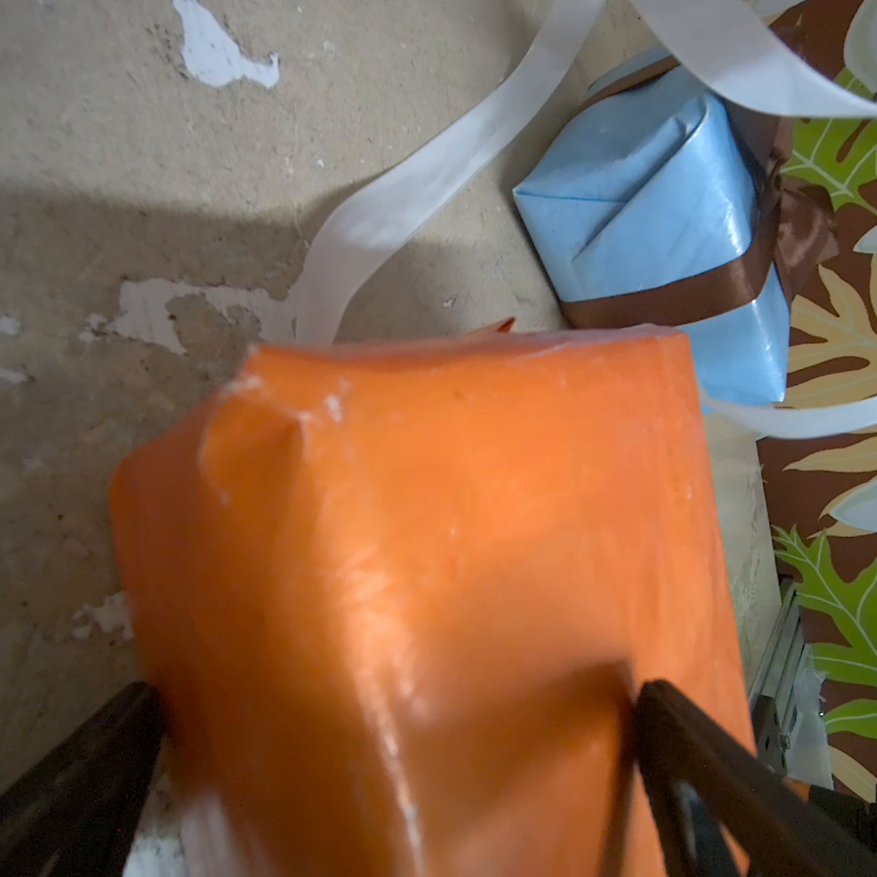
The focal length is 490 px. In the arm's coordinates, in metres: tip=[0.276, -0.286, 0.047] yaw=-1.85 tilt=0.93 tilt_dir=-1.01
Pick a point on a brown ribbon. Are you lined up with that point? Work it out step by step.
Brown ribbon: pixel (793, 217)
Going straight down, the gripper lands at: (403, 712)
Error right in the image: about 0.216 m
Error up in the image: about 0.170 m
Image right, in the arm's axes = (cos(yaw), sin(yaw)) = (cos(-1.85), sin(-1.85)) = (-0.276, -0.961)
Image up, in the arm's axes = (-sin(yaw), cos(yaw)) = (0.961, -0.276)
Move = error right * image right + error up * image up = 0.216 * (-0.276, -0.961) + 0.170 * (0.961, -0.276) = (0.104, -0.254) m
Target = tip + move = (0.276, -0.286) + (0.104, -0.254) = (0.380, -0.540) m
Length of the move = sqrt(0.104^2 + (-0.254)^2) = 0.274 m
Lined up (within 0.02 m)? 0.274 >= 0.02, so no
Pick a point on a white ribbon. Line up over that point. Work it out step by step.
White ribbon: pixel (715, 34)
Going straight down, the gripper lands at: (403, 712)
Error right in the image: about 0.110 m
Error up in the image: about 0.191 m
Image right, in the arm's axes = (cos(yaw), sin(yaw)) = (cos(-1.85), sin(-1.85)) = (-0.276, -0.961)
Image up, in the arm's axes = (-sin(yaw), cos(yaw)) = (0.961, -0.276)
Move = error right * image right + error up * image up = 0.110 * (-0.276, -0.961) + 0.191 * (0.961, -0.276) = (0.153, -0.158) m
Target = tip + move = (0.276, -0.286) + (0.153, -0.158) = (0.429, -0.444) m
Length of the move = sqrt(0.153^2 + (-0.158)^2) = 0.220 m
Lined up before moving (within 0.02 m)? 0.220 >= 0.02, so no
